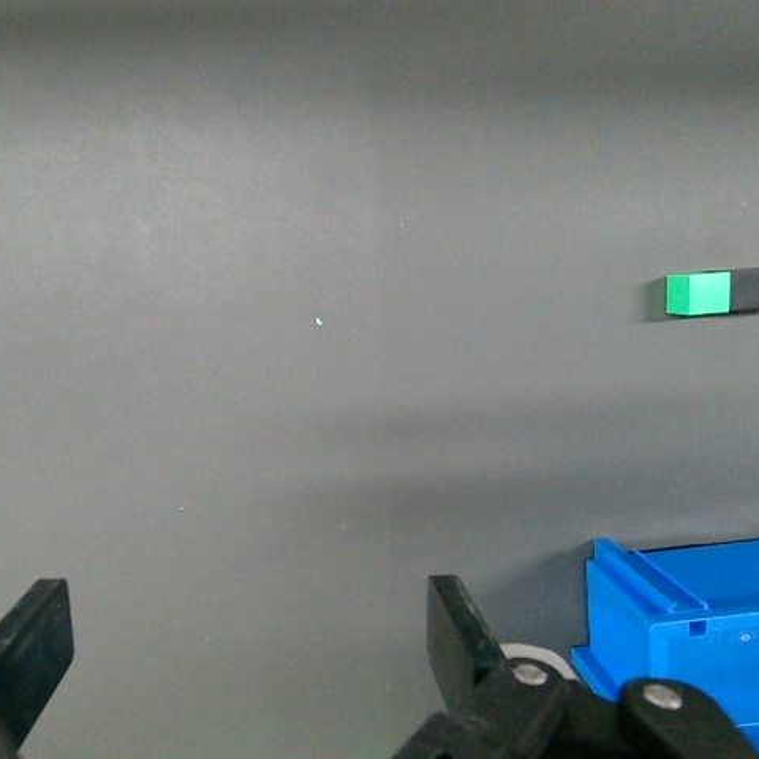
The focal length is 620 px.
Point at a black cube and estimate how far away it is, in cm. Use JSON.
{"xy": [750, 283], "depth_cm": 52.9}
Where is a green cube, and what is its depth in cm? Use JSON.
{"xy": [701, 293], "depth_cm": 52.9}
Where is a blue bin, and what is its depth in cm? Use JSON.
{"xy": [698, 615], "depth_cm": 46.8}
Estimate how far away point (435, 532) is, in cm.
60.1
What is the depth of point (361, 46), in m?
0.532
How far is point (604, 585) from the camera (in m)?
0.564
